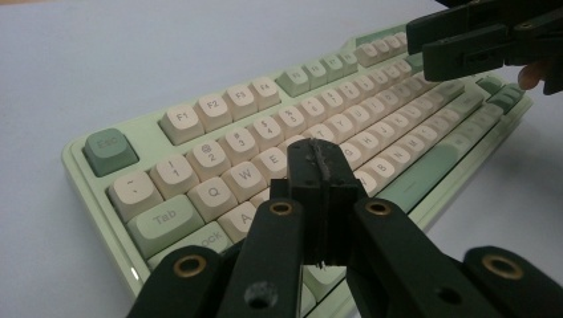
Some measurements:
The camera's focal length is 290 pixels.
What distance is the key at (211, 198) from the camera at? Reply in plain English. From where the picture was taken, the key at (211, 198) is about 133 mm away.
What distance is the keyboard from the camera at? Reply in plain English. From where the picture was taken, the keyboard is about 134 mm away.
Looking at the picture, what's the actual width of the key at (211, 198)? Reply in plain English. A gripper closing on the key at (211, 198) needs an opening of about 17 mm.
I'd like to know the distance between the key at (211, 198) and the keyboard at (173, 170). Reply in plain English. Measured point to point, the key at (211, 198) and the keyboard at (173, 170) are 22 mm apart.
